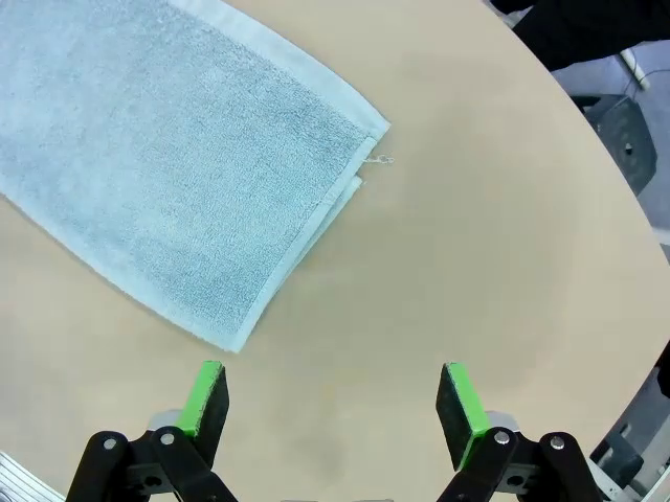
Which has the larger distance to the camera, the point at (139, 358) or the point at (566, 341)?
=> the point at (566, 341)
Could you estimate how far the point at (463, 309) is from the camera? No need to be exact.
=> 279 millimetres
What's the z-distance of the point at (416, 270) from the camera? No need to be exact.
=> 266 millimetres
